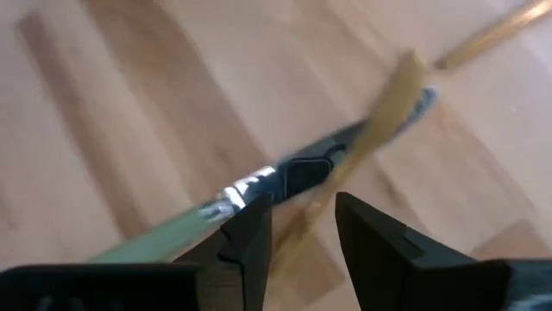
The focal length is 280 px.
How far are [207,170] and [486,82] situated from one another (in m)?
0.144

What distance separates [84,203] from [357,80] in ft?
0.524

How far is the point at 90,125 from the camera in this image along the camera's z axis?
15.7 centimetres

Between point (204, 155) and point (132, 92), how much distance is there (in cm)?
5.7

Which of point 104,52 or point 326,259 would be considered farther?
point 104,52

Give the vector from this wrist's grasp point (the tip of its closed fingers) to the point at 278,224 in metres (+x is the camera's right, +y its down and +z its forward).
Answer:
(-0.012, 0.015, 0.028)

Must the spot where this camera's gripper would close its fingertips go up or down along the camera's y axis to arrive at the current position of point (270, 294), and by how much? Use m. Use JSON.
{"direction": "down", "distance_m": 0.048}

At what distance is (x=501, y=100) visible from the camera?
0.132 metres

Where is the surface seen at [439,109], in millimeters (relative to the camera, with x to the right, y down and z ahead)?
(77, -22, 135)

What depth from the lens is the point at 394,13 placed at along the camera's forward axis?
0.471ft

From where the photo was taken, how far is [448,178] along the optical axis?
13.0 cm

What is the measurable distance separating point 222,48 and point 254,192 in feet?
0.263

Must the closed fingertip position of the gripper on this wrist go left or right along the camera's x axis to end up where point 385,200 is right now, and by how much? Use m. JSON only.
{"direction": "right", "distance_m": 0.039}

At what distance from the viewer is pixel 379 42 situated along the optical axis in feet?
0.468

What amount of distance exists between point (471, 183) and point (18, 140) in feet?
0.802

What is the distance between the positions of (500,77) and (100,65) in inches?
8.39

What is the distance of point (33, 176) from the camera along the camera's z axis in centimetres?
15.7

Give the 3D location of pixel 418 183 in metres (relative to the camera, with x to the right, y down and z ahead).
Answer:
(0.065, 0.013, 0.132)

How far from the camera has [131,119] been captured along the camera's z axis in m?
0.154

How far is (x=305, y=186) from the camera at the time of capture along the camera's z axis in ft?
0.451

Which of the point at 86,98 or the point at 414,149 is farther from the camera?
the point at 86,98

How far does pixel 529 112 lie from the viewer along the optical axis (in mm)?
129

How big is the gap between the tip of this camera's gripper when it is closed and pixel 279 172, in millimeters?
34

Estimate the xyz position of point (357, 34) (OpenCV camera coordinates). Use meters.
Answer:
(0.040, -0.063, 0.144)
